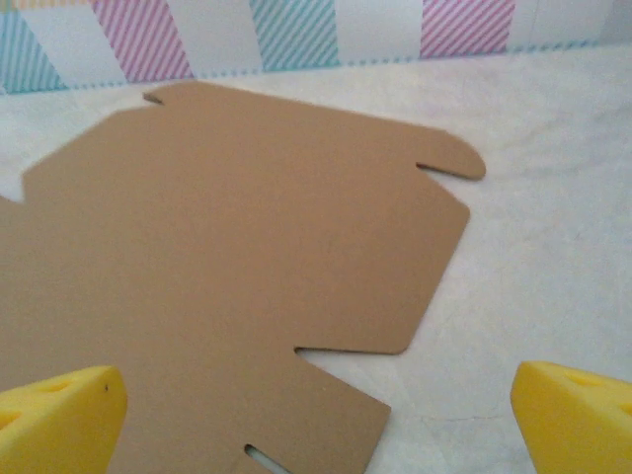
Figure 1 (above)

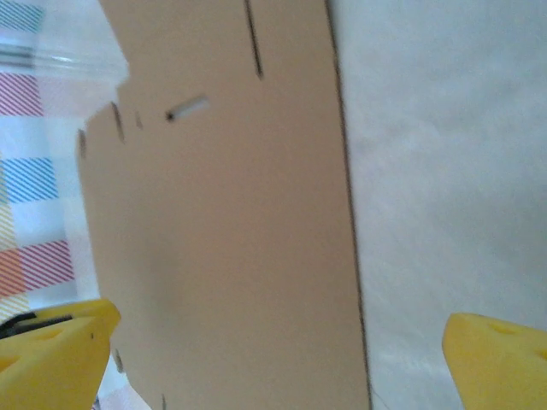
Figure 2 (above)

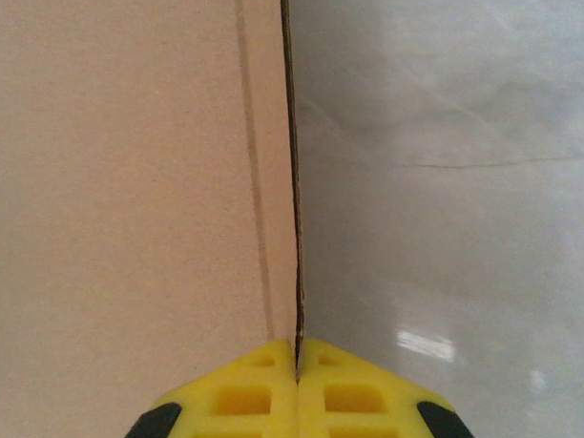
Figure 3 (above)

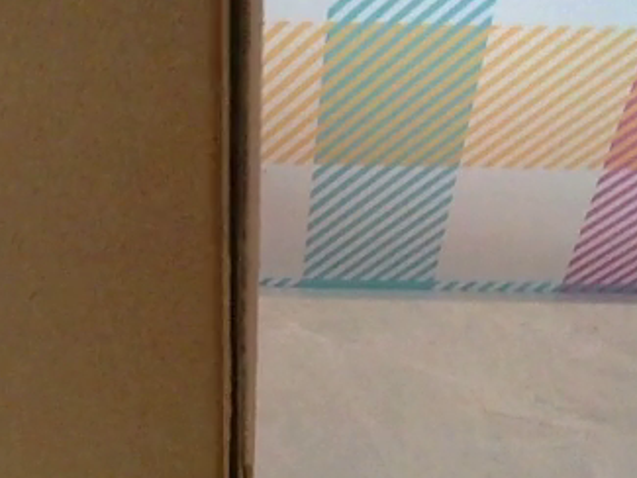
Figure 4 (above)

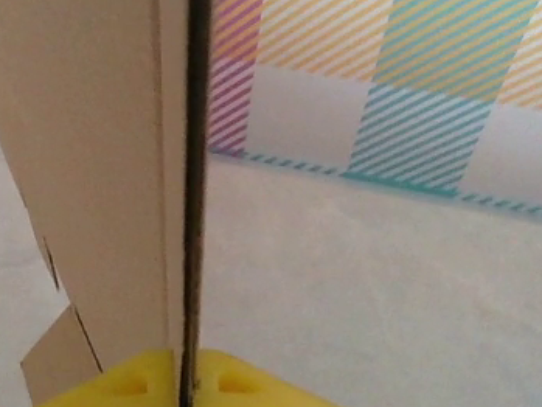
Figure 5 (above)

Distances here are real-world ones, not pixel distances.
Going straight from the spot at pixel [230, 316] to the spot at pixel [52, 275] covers 12 cm.
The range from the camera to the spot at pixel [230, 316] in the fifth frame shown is 40 cm.
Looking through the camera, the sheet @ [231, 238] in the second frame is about 23 cm away.
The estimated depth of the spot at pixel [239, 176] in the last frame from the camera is 49 cm.
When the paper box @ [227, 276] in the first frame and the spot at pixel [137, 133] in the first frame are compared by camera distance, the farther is the spot at pixel [137, 133] in the first frame.
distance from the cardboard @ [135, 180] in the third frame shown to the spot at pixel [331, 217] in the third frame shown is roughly 8 cm
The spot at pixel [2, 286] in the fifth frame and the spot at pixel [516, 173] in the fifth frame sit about 39 cm from each other.
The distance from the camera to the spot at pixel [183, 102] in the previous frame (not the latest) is 11 cm.
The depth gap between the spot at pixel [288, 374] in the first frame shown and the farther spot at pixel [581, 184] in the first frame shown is 6 cm.
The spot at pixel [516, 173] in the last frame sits 51 cm from the camera.
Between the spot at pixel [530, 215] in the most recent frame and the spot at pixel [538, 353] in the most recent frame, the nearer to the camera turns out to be the spot at pixel [538, 353] in the most recent frame.
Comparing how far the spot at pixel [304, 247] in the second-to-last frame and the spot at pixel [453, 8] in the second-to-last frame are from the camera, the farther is the spot at pixel [304, 247] in the second-to-last frame.
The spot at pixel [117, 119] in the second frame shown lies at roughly 35 cm from the camera.
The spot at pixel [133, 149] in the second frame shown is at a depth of 33 cm.
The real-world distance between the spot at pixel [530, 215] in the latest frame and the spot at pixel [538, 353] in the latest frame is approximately 14 cm.
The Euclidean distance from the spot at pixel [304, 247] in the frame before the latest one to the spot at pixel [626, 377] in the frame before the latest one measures 20 cm.
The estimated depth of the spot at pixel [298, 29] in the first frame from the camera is 41 cm.
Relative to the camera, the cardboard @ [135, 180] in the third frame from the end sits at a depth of 14 cm.
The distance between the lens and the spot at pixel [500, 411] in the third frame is 11 cm.
